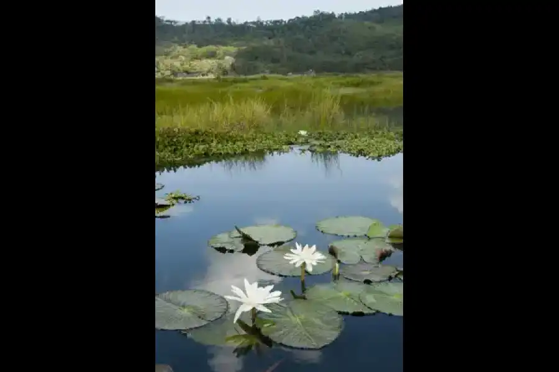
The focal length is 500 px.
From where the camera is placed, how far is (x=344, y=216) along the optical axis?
2332mm

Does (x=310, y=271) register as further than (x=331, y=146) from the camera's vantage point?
No

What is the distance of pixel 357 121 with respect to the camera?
15.7ft

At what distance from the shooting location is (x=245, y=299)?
1.35 m

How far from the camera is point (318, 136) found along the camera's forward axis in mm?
4418

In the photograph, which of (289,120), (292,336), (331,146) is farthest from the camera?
(289,120)

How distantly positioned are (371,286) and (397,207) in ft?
3.07

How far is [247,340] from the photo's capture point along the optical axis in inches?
51.6

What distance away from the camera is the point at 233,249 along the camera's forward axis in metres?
1.97

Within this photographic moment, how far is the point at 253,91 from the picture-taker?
498cm

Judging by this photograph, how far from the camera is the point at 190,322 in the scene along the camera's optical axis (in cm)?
138

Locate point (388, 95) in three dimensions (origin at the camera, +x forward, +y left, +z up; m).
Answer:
(4.91, -1.07, 0.89)

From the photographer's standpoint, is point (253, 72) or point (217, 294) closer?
point (217, 294)

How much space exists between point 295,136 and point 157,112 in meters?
1.23

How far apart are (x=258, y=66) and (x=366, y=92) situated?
1.12 meters

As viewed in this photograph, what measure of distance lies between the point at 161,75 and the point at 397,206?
3.00 meters

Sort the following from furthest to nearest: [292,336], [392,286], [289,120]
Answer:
[289,120] > [392,286] > [292,336]

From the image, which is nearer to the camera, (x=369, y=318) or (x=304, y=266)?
(x=369, y=318)

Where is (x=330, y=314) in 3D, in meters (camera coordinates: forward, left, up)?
(1.41, -0.14, -0.36)

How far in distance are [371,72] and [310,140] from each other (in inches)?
45.7

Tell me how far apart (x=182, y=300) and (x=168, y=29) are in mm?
3667

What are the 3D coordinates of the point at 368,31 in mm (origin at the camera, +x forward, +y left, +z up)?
(4871, -867, 1501)

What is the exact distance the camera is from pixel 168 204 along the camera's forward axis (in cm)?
251
